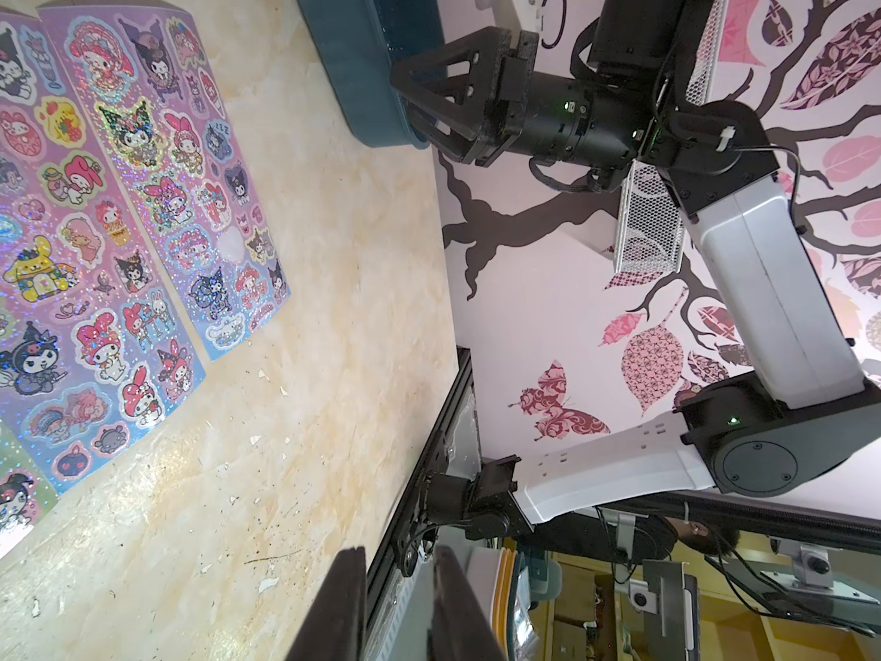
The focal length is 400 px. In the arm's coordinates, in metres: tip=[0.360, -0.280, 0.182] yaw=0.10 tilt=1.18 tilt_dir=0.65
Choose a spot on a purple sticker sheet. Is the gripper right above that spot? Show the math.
Purple sticker sheet: at (133, 58)
Where the gripper would land: (33, 483)
Gap right in the image ≈ 0.030 m
Gap up in the image ≈ 0.187 m
Image right, in the arm's axes = (cos(yaw), sin(yaw)) = (cos(0.10), sin(0.10)) = (0.995, 0.100)
Image up, in the arm's axes = (-sin(yaw), cos(yaw)) = (-0.100, 0.995)
Move = gap right × image right + gap up × image up = 0.030 × (0.995, 0.100) + 0.187 × (-0.100, 0.995) = (0.011, 0.189) m
Target = tip + move = (0.360, -0.280) + (0.011, 0.189) = (0.371, -0.091) m
Distance to move = √(0.011² + 0.189²) = 0.189 m
Lined up (within 0.02 m)? 0.189 ≥ 0.02, so no
